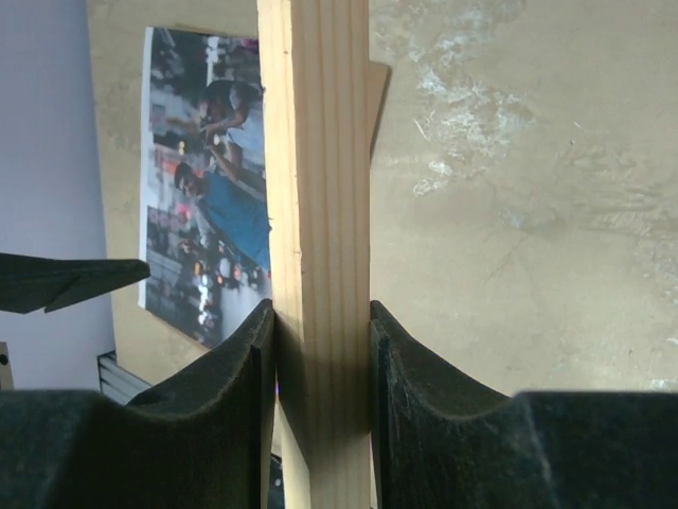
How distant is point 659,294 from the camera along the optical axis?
0.33m

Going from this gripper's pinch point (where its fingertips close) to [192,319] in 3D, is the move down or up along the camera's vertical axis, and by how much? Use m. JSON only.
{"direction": "down", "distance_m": 0.074}

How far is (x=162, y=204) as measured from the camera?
625mm

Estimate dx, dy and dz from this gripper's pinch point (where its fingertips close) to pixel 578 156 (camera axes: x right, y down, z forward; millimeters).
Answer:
(182, -90, 194)

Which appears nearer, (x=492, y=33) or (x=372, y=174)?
(x=492, y=33)

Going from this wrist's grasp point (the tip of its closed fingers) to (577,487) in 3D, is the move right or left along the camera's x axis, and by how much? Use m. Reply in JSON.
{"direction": "right", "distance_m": 0.021}

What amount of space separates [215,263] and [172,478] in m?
0.56

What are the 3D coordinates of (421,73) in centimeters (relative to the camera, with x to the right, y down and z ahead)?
(7.0, -15.4, 39.7)

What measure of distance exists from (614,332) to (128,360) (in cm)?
71.4

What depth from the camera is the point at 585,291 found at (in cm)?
35.8

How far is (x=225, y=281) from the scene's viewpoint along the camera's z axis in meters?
0.58

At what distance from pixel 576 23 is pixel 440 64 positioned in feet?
0.33

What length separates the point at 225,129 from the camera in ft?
1.75

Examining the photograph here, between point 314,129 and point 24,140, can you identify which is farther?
point 24,140

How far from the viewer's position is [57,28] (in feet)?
2.13

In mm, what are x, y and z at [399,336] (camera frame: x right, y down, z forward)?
(14, 20, 109)

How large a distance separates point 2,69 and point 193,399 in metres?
0.74

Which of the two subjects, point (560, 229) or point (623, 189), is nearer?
point (623, 189)

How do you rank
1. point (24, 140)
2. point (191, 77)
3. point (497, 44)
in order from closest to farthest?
point (497, 44)
point (191, 77)
point (24, 140)

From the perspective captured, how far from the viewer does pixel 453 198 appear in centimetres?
40.2

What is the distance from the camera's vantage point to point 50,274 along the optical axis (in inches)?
8.27

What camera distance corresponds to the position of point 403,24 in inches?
15.60

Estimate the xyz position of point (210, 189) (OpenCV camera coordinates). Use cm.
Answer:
(-15.9, -8.0, 56.5)

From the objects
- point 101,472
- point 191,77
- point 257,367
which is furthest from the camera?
point 191,77

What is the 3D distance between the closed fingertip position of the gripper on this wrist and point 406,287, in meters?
0.30

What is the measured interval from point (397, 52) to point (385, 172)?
0.10 metres

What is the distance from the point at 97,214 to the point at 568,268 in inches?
27.76
